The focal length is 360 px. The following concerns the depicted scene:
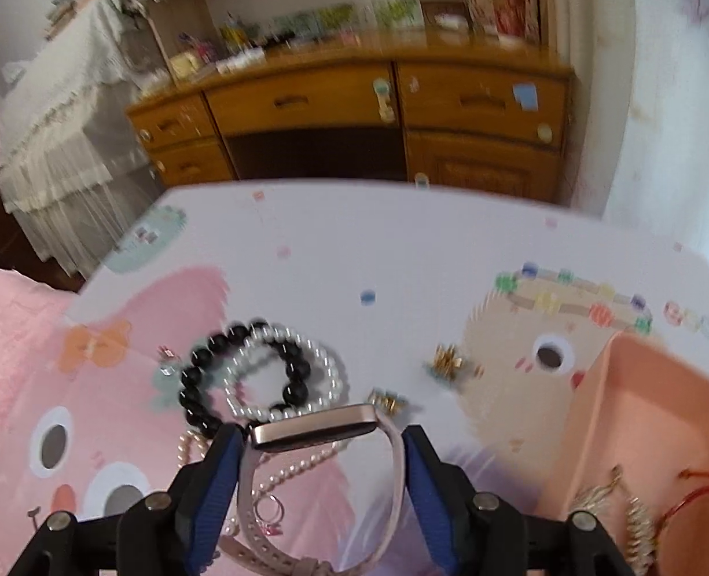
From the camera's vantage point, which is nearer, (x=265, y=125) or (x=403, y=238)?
(x=403, y=238)

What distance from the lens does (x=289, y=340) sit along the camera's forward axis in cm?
21.6

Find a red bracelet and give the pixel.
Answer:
[698, 537]

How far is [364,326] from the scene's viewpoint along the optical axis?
23.0cm

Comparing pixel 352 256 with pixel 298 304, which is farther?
pixel 352 256

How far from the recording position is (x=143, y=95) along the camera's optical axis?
84.1 centimetres

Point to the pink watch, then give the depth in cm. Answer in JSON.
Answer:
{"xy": [313, 433], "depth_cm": 10.6}

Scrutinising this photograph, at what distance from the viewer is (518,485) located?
147mm

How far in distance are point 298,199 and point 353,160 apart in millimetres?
587

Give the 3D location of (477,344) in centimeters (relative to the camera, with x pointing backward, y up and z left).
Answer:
(-20.9, -3.3, -7.7)

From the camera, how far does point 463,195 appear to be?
317 mm

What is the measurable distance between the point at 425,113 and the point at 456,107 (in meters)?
0.07

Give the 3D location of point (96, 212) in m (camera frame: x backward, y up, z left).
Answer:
(-1.144, 0.354, 1.030)

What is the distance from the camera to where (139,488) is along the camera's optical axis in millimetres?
168

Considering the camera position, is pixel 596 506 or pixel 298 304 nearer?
pixel 596 506

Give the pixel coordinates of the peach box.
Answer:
[603,404]

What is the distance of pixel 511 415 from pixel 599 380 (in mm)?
57

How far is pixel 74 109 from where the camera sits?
0.85 m

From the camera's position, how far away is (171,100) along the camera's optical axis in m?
0.80

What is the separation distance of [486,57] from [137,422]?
2.401ft
